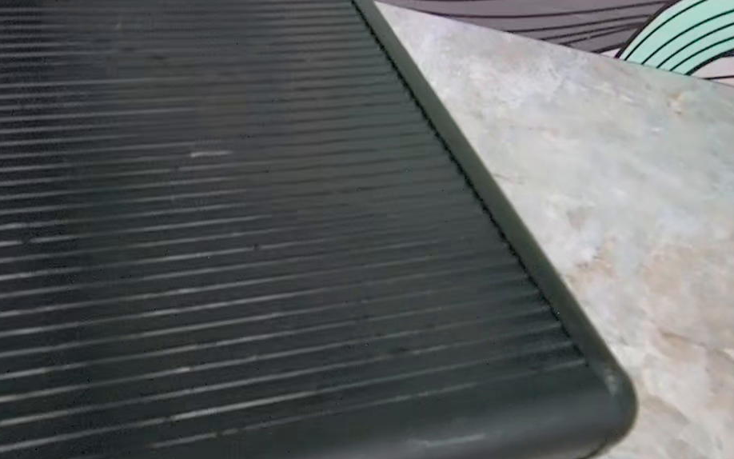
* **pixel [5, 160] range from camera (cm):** 13.8
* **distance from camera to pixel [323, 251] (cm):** 14.7
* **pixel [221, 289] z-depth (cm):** 13.0
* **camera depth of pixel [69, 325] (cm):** 11.0
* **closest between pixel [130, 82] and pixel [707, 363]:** pixel [130, 82]
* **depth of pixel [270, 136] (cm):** 17.4
